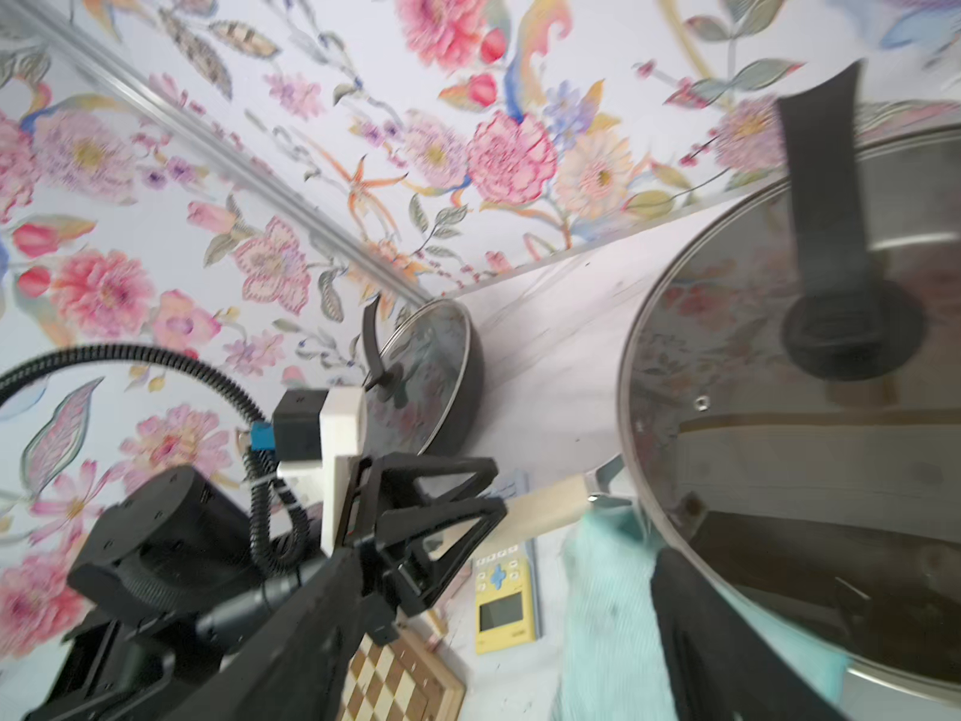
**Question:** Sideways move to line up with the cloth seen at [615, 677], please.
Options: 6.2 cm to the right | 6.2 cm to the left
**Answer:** 6.2 cm to the right

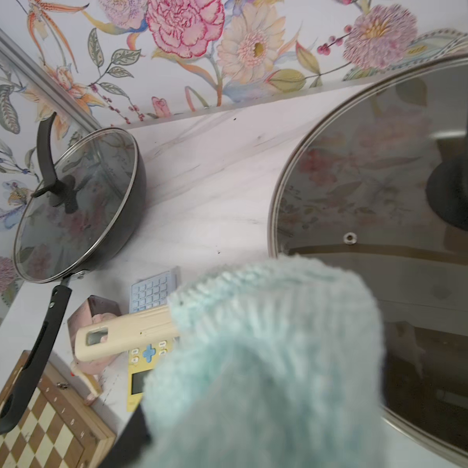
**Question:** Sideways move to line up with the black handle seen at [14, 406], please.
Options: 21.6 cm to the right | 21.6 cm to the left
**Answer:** 21.6 cm to the left

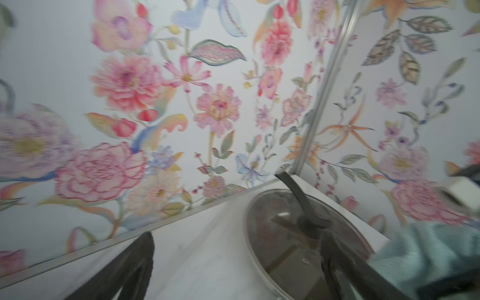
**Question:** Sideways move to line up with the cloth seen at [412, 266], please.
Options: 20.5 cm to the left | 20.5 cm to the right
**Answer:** 20.5 cm to the right

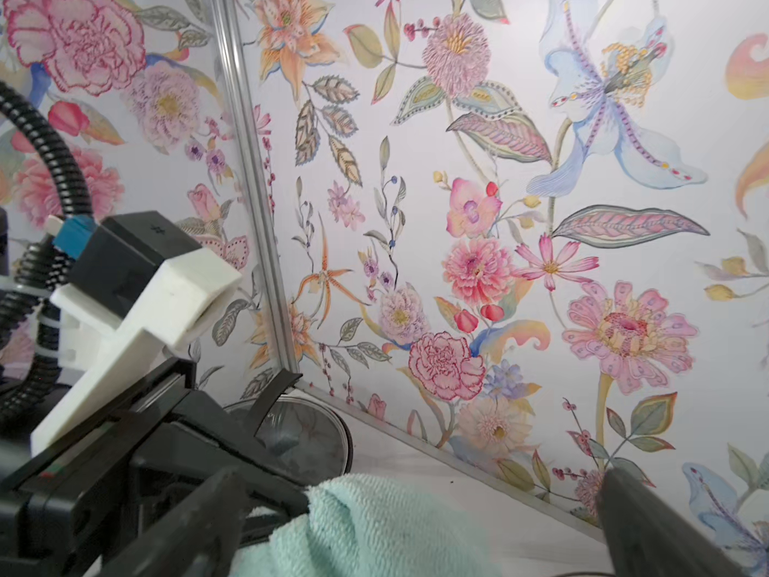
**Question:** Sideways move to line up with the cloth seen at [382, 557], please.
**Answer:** 1.5 cm to the left

